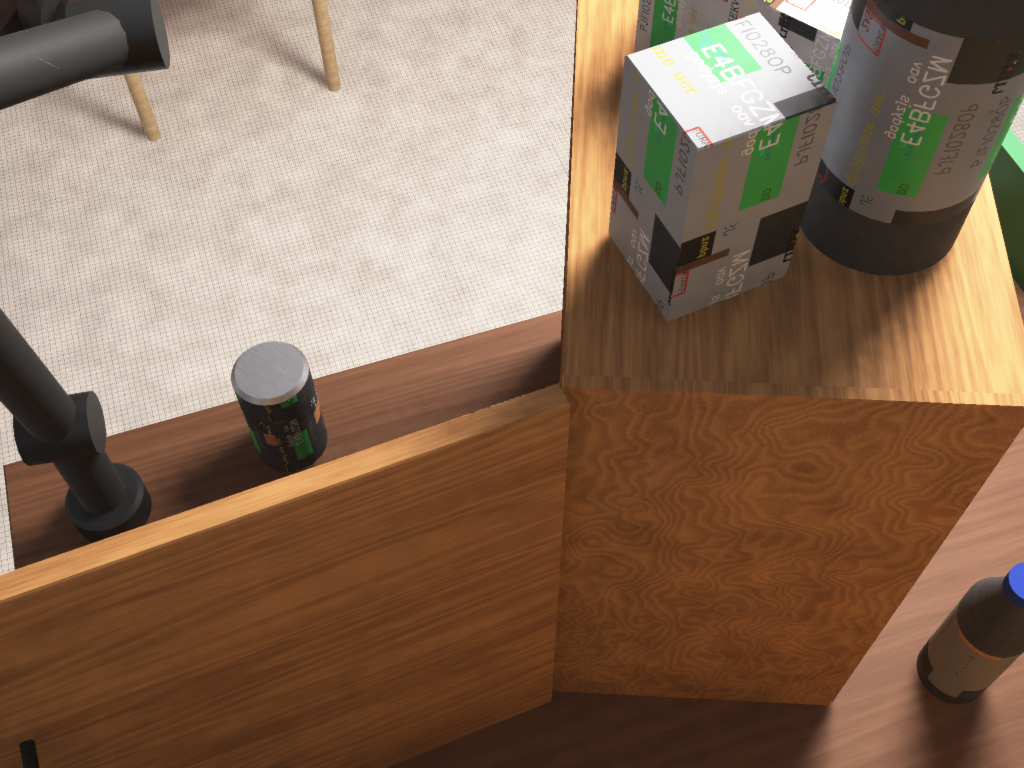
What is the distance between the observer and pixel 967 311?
1.953ft

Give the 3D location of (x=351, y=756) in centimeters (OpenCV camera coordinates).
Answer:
(-11.9, 27.7, 86.0)

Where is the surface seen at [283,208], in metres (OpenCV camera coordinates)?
(-0.440, -0.338, 2.229)

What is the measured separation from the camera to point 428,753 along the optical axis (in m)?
0.923

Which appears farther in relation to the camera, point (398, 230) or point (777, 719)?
point (398, 230)

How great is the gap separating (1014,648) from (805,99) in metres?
0.514

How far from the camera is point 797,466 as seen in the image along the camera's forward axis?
0.623 meters

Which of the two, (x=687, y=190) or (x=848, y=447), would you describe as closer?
(x=687, y=190)

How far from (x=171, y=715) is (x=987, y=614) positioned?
565mm

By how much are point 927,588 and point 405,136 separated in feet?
5.256

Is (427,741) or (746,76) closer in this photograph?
(746,76)

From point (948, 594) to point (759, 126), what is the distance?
0.635 m

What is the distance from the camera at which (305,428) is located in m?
1.017

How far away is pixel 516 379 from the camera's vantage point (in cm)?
112.0

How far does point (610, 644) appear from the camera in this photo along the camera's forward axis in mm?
857

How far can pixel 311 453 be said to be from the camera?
1.051 meters

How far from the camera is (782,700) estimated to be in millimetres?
938
